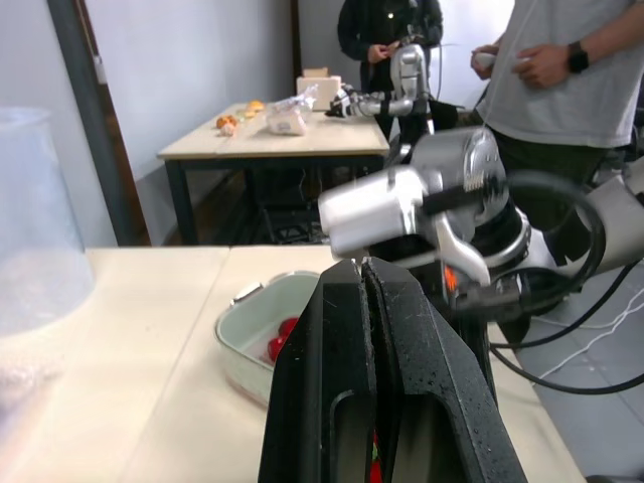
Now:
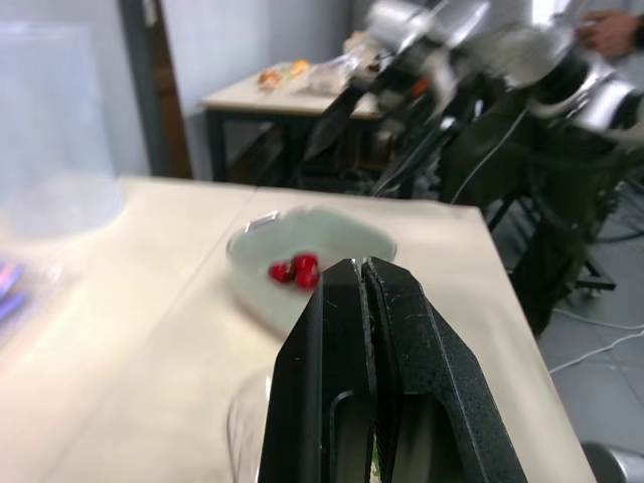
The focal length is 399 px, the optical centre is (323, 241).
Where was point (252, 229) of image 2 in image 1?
[237, 303]
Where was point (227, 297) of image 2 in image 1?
[219, 377]
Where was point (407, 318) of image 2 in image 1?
on the gripper
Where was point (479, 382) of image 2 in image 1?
on the gripper
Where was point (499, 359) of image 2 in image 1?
[501, 410]
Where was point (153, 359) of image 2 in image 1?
[149, 464]
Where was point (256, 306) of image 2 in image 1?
[251, 387]
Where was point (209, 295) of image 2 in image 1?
[199, 377]
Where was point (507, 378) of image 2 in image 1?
[512, 431]
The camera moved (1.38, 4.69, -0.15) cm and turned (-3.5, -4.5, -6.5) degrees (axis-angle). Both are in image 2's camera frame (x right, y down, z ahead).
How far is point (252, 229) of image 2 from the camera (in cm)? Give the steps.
Same point in image 1: (237, 303)
Lens distortion: small
With the camera's turn undone = (237, 303) rotated by (3.5, 4.5, 6.5) degrees = (265, 269)
Parallax in y = 269 - 229 = 40 px
Pixels from centre = 269 - 241 = 28 px
Depth = (focal length * move down - pixels from centre * move ahead) / parallax = (399 * 4.69 - 28 * (-0.15)) / 40 = (1871.31 - (-4.2)) / 40 = 1875.51 / 40 = 46.9 cm
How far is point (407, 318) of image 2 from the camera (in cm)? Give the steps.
Same point in image 1: it moves with the camera, so can't triangulate
Depth ~ 6.8 cm
